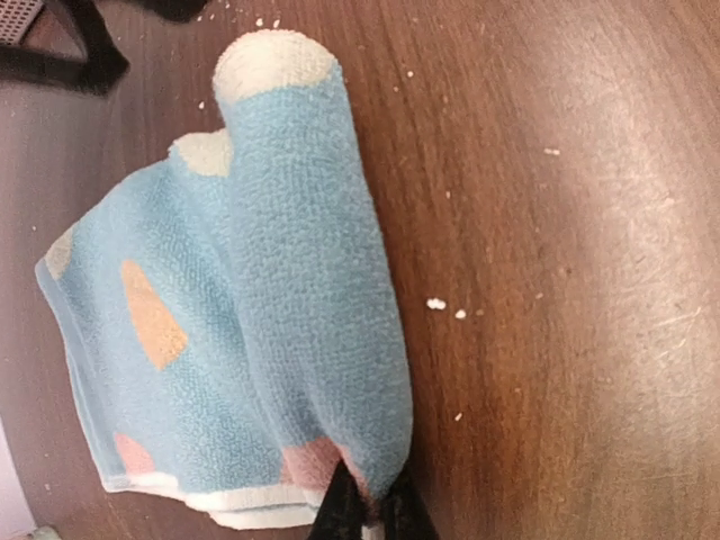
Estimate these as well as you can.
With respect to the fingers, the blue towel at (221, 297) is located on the left.
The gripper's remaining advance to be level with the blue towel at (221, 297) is 3 centimeters.
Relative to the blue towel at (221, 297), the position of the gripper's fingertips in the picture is lower.
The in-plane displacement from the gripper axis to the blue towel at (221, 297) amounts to 4 centimeters left and 4 centimeters up.
